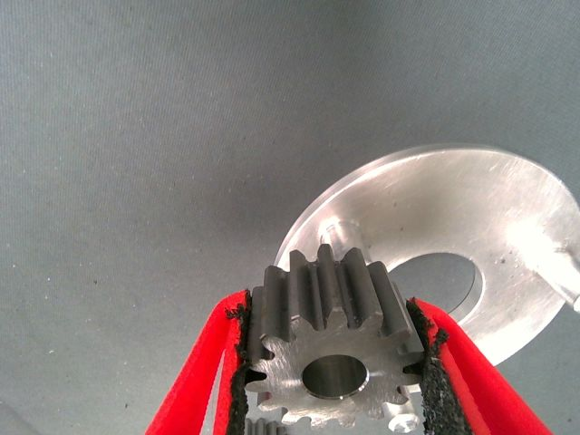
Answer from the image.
**Question:** Give your best guess for how wide the gear at 333,340 is.
**Answer:** 1.5 inches

